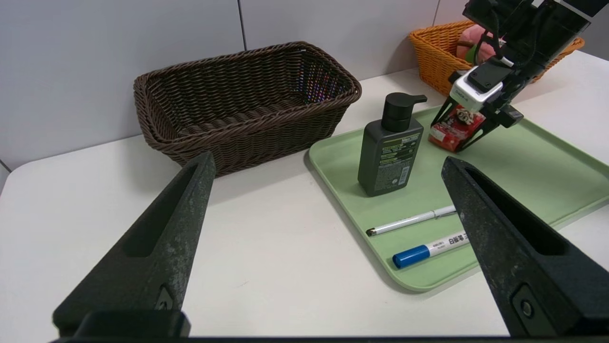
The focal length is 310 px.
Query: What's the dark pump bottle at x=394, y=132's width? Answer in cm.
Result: About 6.8cm
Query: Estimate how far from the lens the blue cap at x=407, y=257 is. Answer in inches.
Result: About 13.0in
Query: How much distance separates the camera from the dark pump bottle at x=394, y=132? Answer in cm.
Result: About 34.8cm
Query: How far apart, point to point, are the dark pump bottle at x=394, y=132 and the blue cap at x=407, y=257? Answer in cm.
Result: About 13.9cm
